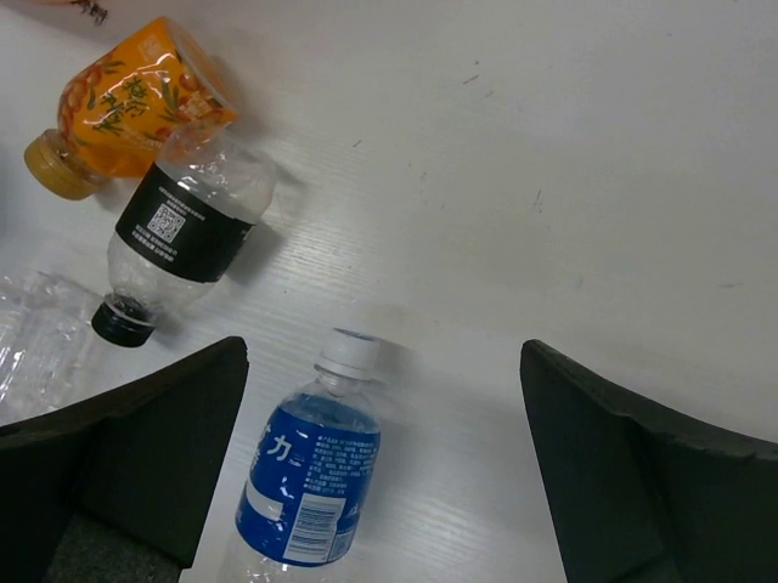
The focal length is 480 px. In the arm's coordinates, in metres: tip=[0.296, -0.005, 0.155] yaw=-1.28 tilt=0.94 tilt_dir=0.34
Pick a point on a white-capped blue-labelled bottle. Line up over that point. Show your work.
White-capped blue-labelled bottle: pixel (310, 480)
Spot straight below the gripper: (408, 336)
Offset right in the image ~ -0.040 m
Offset up in the image ~ -0.063 m
Image right, in the arm's axes = (cos(yaw), sin(yaw)) = (cos(-1.28), sin(-1.28)) = (0.287, -0.958)
Image up, in the arm's axes = (-sin(yaw), cos(yaw)) = (0.958, 0.287)
Move = offset right * image right + offset up * image up = -0.040 * (0.287, -0.958) + (-0.063) * (0.958, 0.287) = (-0.072, 0.020) m
New position = tip + move = (0.296, -0.005) + (-0.072, 0.020) = (0.224, 0.015) m
Length of the move = sqrt((-0.072)**2 + 0.020**2) = 0.075 m
Lined up before moving (within 0.02 m)? 0.075 >= 0.02, so no
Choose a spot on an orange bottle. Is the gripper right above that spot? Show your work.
Orange bottle: pixel (128, 103)
Spot straight below the gripper: (408, 336)
Offset right in the image ~ -0.147 m
Offset up in the image ~ 0.124 m
Image right, in the arm's axes = (cos(yaw), sin(yaw)) = (cos(-1.28), sin(-1.28)) = (0.287, -0.958)
Image up, in the arm's axes = (-sin(yaw), cos(yaw)) = (0.958, 0.287)
Move = offset right * image right + offset up * image up = -0.147 * (0.287, -0.958) + 0.124 * (0.958, 0.287) = (0.077, 0.176) m
New position = tip + move = (0.296, -0.005) + (0.077, 0.176) = (0.373, 0.171) m
Length of the move = sqrt(0.077**2 + 0.176**2) = 0.192 m
Lined up (within 0.02 m)? 0.192 >= 0.02, so no
